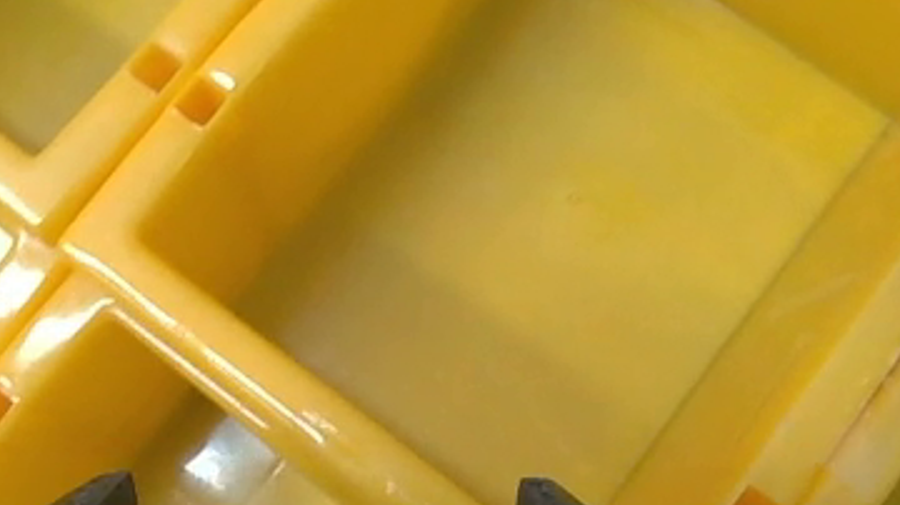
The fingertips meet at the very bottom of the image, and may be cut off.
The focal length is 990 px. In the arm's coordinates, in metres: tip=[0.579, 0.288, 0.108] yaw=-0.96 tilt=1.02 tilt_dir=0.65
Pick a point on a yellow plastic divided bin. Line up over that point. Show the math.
Yellow plastic divided bin: pixel (588, 146)
Spot straight below the gripper: (322, 500)
Gap right in the image ≈ 0.055 m
Gap up in the image ≈ 0.084 m
Image right, in the arm's axes = (cos(yaw), sin(yaw)) = (cos(-0.96), sin(-0.96)) = (0.574, -0.819)
Image up, in the arm's axes = (-sin(yaw), cos(yaw)) = (0.819, 0.574)
Move = gap right × image right + gap up × image up = 0.055 × (0.574, -0.819) + 0.084 × (0.819, 0.574) = (0.100, 0.003) m
Goal = tip + move = (0.579, 0.288) + (0.100, 0.003) = (0.679, 0.291) m
Length of the move = √(0.100² + 0.003²) = 0.100 m
Lined up already (within 0.02 m)? 0.100 ≥ 0.02, so no
